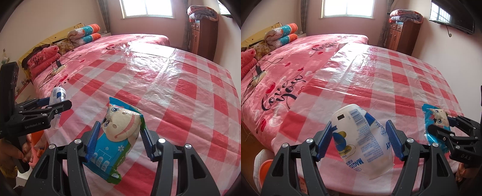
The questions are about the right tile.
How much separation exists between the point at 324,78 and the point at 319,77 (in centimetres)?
1.7

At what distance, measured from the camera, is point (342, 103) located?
189 mm

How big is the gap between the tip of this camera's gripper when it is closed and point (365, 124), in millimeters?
37

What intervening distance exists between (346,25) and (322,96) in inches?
101.91

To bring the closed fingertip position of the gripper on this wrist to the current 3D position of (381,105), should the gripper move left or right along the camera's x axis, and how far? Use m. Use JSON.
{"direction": "right", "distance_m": 0.045}

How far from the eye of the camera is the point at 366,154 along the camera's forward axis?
81 millimetres

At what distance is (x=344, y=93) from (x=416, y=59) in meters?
0.490

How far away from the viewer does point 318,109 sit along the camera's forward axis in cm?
17.2

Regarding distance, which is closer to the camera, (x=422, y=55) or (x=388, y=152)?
(x=388, y=152)

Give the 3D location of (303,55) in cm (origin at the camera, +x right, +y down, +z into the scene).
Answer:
(-44.9, -33.9, 57.7)

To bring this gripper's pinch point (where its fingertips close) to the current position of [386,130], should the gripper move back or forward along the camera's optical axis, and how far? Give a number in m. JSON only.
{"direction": "back", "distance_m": 0.026}

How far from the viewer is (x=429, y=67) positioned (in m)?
0.419

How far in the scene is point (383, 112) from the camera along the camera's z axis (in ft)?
0.604

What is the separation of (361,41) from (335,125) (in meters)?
1.082

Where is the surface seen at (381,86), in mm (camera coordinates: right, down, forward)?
(56, -32, 236)

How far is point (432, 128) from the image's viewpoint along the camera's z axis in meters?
0.110

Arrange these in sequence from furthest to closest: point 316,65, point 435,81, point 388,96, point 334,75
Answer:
point 316,65 > point 435,81 > point 334,75 > point 388,96

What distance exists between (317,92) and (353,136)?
0.515 feet

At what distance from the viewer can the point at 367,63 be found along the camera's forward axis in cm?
31.3

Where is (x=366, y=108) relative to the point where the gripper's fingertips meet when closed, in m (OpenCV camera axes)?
(0.013, -0.016, 0.056)

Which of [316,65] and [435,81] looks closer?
[435,81]

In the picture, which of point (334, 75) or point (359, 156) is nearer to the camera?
point (359, 156)

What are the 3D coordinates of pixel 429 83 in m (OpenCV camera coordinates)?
(0.276, -0.063, 0.291)

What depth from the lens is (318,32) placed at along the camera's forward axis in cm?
196.8

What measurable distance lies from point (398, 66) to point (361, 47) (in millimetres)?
220

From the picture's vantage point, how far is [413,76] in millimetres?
299

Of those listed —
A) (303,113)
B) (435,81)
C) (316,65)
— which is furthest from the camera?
(316,65)
